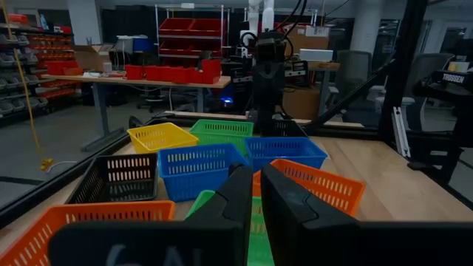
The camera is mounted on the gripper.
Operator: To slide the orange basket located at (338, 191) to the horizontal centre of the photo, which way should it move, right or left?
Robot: Left.
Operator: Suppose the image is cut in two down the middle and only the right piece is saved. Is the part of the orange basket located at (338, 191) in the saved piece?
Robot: Yes.
